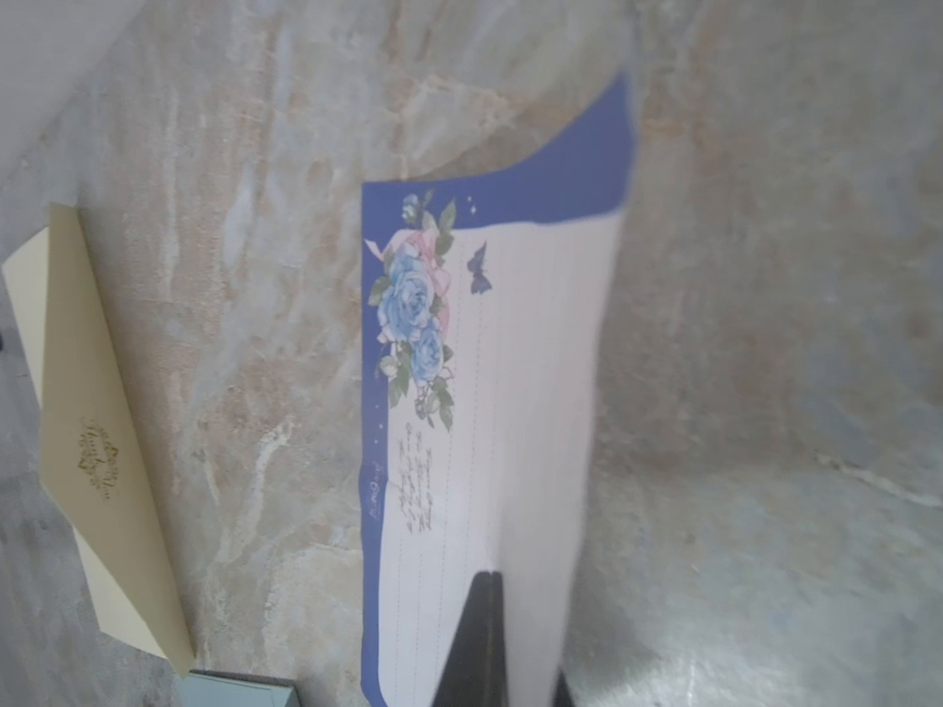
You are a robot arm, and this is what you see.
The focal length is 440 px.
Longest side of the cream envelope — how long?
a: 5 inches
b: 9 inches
b: 9 inches
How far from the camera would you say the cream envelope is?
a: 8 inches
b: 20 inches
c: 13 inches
a: 8 inches
